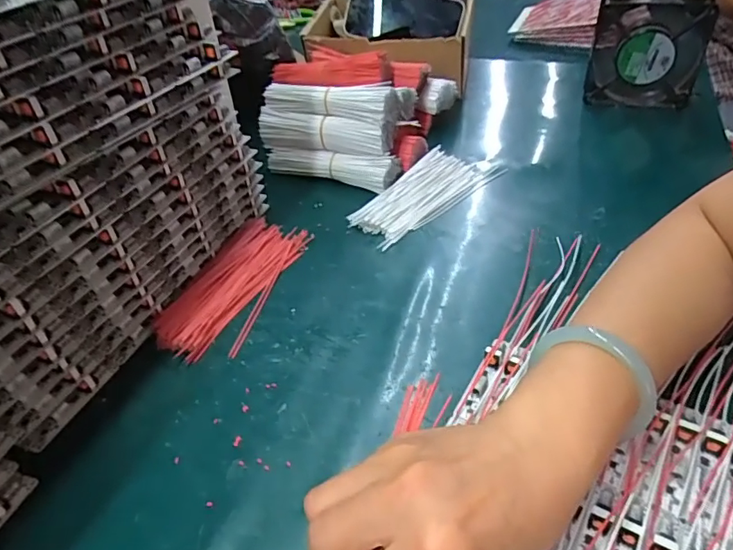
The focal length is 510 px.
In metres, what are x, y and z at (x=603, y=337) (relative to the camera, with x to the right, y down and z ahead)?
(0.128, 0.034, 0.272)

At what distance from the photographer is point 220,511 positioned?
0.967ft

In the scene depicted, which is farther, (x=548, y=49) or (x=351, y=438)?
(x=548, y=49)

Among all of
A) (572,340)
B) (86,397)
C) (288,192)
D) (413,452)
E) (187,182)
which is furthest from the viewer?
(288,192)

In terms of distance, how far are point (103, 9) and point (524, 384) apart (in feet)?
1.103

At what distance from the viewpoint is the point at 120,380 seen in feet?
1.222

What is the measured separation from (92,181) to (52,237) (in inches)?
1.77

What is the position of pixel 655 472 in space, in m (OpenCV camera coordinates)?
(0.163, 0.111, 0.284)

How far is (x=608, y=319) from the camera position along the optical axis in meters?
0.300

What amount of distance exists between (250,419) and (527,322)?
208 millimetres

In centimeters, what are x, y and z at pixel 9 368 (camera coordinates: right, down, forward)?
(-21.4, 5.6, 31.0)

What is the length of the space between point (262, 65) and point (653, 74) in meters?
0.470

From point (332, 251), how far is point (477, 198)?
0.159 meters

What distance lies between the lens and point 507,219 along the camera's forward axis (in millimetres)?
482

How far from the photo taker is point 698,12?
54.5cm

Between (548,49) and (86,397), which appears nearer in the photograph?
(86,397)

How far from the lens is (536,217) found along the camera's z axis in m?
0.486

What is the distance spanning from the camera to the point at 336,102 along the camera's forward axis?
527mm

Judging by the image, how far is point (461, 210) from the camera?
0.502m

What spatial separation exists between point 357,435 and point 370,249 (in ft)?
0.627

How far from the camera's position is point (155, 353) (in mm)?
390

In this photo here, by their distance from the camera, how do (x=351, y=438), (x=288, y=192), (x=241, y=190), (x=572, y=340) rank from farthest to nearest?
(x=288, y=192), (x=241, y=190), (x=351, y=438), (x=572, y=340)

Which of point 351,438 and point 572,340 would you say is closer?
point 572,340
